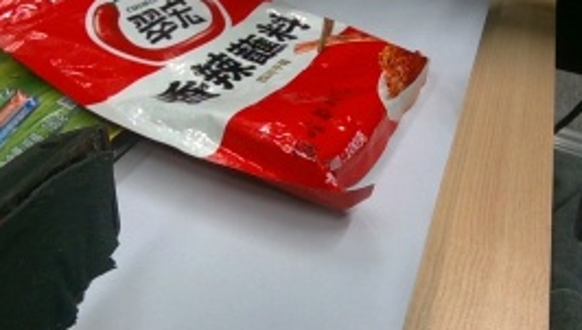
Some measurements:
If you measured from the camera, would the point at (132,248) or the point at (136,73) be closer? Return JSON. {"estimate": "point at (132,248)"}
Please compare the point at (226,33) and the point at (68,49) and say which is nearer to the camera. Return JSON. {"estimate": "point at (68,49)"}
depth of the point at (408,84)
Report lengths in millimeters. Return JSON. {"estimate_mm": 230}
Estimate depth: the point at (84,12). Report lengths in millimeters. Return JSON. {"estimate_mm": 239}
